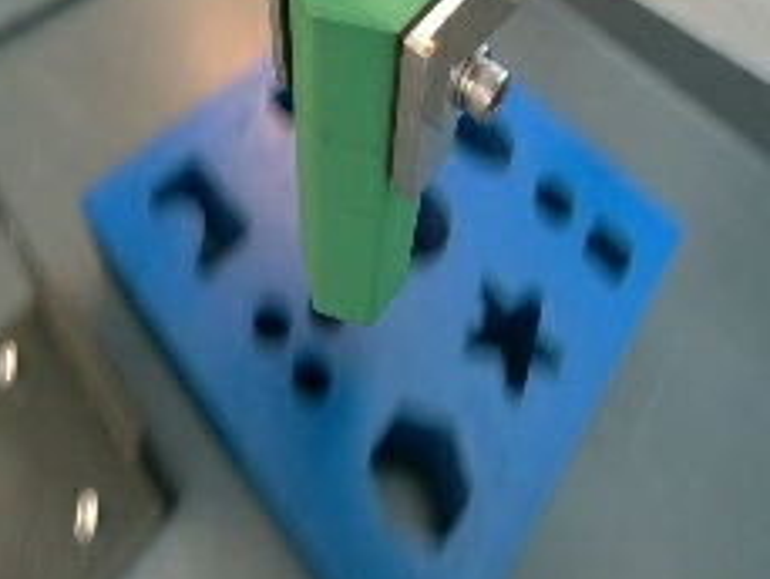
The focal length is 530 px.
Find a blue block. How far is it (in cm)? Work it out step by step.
Location: (539, 260)
Edges: (230, 446), (623, 181)
Size in the image = sqrt((623 - 230)^2 + (446 - 181)^2) = 474 px
Actual size: about 23.7 cm
Depth = focal length * actual size / size in the image = 530 * 23.7 / 474 = 26.5 cm
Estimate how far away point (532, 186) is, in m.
0.290
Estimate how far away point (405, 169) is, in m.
0.129
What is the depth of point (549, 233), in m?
0.276
